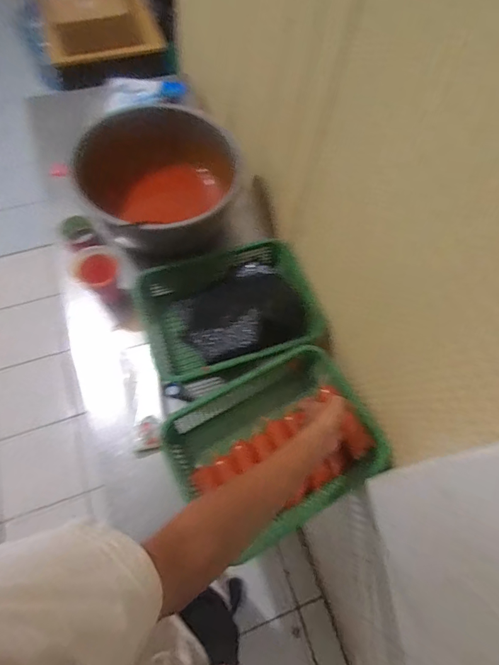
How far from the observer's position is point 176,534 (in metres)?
0.358

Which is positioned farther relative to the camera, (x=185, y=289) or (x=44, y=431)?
(x=44, y=431)

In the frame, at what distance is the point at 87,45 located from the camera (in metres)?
1.309

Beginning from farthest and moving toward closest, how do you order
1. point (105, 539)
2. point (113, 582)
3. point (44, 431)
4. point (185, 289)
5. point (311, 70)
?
point (44, 431)
point (185, 289)
point (311, 70)
point (105, 539)
point (113, 582)

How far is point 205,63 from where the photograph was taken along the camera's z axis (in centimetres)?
129.5

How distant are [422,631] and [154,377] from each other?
0.621 metres

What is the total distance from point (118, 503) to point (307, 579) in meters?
0.981

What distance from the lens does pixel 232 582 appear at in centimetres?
129.7

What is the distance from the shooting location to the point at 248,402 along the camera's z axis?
767 millimetres

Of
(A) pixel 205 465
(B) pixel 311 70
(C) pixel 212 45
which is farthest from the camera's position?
(C) pixel 212 45

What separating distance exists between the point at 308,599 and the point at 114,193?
144.7cm

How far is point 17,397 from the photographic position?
160.7cm

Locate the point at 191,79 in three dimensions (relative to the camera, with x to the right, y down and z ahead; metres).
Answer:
(-0.204, -0.895, 1.331)

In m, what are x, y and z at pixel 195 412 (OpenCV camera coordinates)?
(-0.101, 0.150, 0.703)

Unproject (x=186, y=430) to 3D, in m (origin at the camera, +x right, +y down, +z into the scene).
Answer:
(-0.119, 0.186, 0.714)

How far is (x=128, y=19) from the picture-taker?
52.16 inches

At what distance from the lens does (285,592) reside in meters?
1.319

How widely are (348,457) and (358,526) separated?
0.667 feet

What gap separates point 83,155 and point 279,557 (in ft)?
4.555

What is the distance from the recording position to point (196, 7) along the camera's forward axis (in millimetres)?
1206

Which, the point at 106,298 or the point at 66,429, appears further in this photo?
the point at 66,429

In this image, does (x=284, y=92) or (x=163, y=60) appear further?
(x=163, y=60)

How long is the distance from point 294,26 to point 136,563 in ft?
2.064
